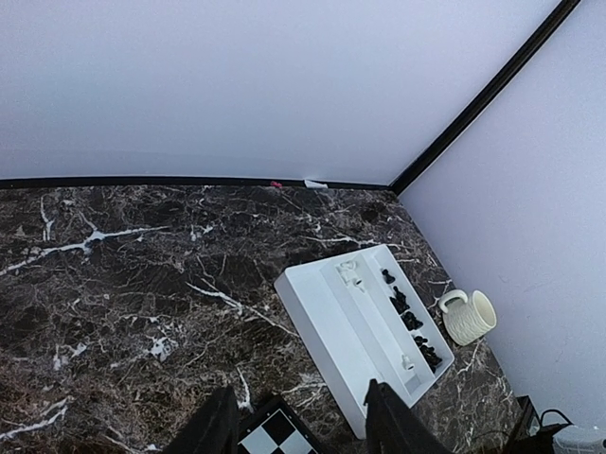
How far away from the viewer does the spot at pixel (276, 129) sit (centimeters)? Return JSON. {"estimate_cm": 54.0}
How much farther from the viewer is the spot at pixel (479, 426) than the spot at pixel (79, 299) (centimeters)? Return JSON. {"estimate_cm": 18.8}
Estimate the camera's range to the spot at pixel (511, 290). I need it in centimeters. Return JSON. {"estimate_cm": 70.5}
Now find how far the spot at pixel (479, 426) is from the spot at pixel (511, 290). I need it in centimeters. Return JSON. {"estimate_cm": 37.1}
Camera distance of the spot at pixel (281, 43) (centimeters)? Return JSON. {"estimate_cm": 39.6}
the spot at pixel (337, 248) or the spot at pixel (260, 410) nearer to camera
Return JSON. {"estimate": "spot at pixel (260, 410)"}
